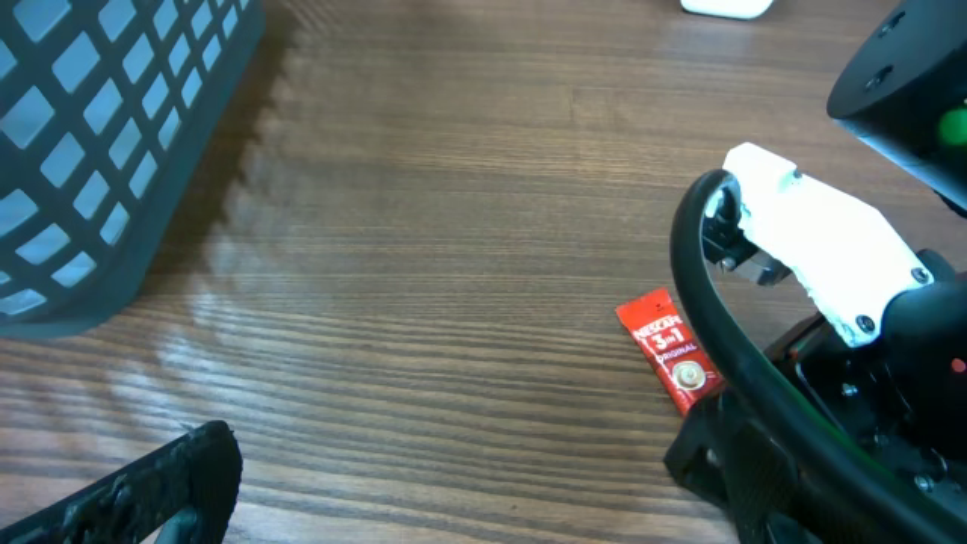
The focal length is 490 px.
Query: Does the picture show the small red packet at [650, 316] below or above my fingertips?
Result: above
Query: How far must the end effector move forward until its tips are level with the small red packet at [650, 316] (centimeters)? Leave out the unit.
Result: 17.7
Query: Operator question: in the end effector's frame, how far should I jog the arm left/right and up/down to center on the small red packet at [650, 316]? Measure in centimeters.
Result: right by 9.8, then down by 7.8
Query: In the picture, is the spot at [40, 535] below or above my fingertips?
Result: below
